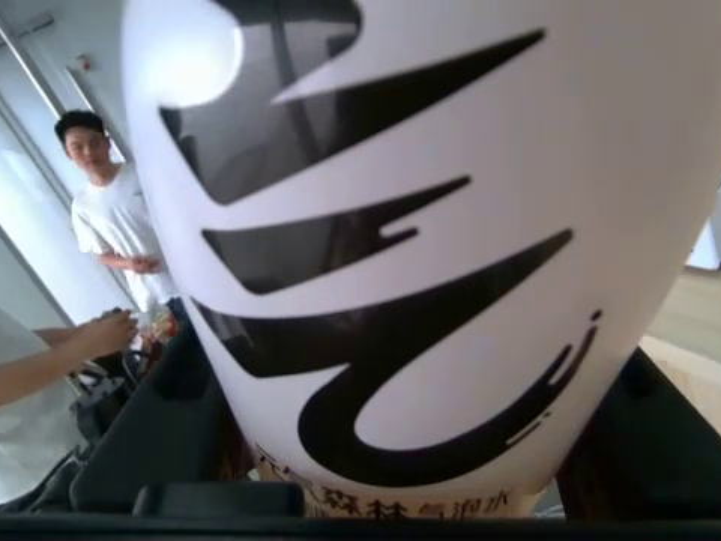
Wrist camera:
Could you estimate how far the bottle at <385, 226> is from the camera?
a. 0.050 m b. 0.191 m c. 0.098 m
a

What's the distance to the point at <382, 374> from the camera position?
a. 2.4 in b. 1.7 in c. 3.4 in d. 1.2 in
a

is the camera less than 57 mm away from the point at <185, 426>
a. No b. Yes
a

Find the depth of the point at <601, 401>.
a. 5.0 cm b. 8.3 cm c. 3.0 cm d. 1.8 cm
b

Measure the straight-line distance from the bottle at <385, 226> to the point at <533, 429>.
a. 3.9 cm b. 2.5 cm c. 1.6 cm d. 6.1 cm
a

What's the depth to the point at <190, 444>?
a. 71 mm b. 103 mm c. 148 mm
a

